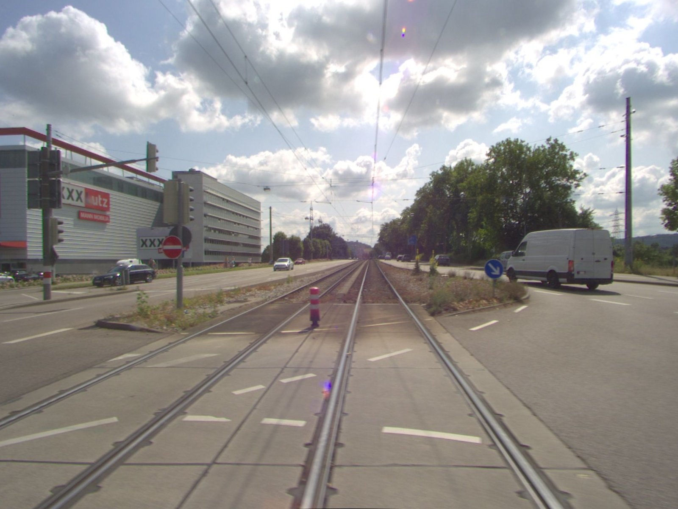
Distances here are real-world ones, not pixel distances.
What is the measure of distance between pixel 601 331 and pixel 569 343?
174 cm

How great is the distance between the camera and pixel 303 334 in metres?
7.93

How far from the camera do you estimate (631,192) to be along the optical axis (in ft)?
98.2

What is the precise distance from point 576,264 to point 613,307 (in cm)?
531

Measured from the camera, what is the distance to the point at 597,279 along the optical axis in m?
16.5

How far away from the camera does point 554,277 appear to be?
59.5 feet

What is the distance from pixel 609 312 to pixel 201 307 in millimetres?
11332

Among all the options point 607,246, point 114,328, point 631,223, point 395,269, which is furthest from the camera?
point 395,269

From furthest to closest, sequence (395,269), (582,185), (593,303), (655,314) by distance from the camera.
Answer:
(582,185) > (395,269) > (593,303) > (655,314)

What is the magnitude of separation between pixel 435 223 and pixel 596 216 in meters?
36.4

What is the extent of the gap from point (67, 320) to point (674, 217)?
32.1 metres

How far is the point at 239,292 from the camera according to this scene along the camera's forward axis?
17.0m

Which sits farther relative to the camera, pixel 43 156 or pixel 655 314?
pixel 43 156

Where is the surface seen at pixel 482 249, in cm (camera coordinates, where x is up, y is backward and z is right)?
(70, -6144, 2125)

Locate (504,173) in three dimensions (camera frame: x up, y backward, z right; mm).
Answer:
(8588, -45876, 18307)

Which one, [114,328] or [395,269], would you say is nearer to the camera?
[114,328]

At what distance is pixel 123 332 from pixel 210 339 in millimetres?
2151

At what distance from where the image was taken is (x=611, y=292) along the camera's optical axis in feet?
55.1

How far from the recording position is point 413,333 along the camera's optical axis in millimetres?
8033

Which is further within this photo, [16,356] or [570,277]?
[570,277]

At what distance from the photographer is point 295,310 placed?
11.6 metres

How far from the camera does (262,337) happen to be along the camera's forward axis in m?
7.83

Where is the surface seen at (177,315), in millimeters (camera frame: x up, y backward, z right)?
(-1367, -9640, -3721)
